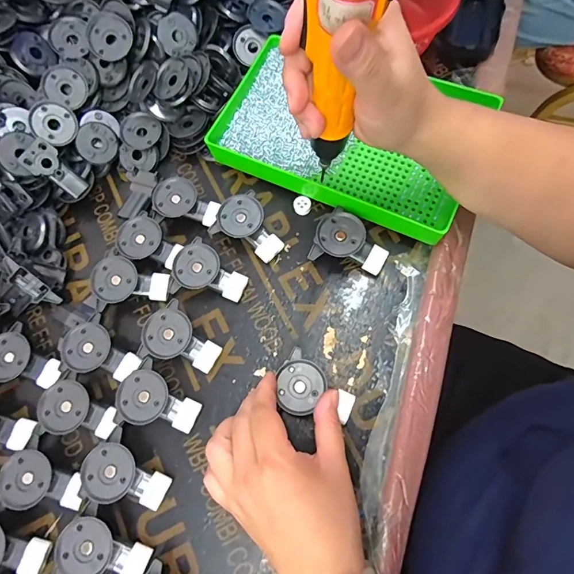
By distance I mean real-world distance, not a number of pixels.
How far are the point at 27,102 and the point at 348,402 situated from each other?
426 mm

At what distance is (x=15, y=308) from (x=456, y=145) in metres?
0.423

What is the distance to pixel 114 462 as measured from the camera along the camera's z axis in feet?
1.051

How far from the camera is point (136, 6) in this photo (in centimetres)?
40.9

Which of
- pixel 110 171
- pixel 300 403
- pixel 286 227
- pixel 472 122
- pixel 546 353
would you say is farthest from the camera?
pixel 546 353

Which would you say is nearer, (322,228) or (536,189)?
(536,189)

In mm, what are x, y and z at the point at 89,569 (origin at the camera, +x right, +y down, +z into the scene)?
(-145, 208, 294)

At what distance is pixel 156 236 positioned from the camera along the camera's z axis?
382 millimetres

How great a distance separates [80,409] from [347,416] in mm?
225

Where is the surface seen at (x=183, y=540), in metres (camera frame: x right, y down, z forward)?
(-0.083, 0.204, 0.320)

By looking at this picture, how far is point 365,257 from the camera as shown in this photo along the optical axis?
0.368 metres

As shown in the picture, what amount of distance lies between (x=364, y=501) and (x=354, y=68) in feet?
1.001

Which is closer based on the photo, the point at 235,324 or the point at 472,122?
the point at 472,122

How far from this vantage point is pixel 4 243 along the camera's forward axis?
399 millimetres

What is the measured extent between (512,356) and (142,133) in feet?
1.658

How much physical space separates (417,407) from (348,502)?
98 mm

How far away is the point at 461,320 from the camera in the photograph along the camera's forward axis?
1140mm

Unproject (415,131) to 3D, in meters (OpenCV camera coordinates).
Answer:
(0.088, -0.106, 0.274)

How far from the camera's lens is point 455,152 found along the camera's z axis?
291mm

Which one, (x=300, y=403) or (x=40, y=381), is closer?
(x=300, y=403)

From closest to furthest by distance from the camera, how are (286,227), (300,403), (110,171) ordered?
(300,403)
(286,227)
(110,171)

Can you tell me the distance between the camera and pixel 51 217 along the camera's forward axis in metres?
0.405

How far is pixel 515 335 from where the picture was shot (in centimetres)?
109.9
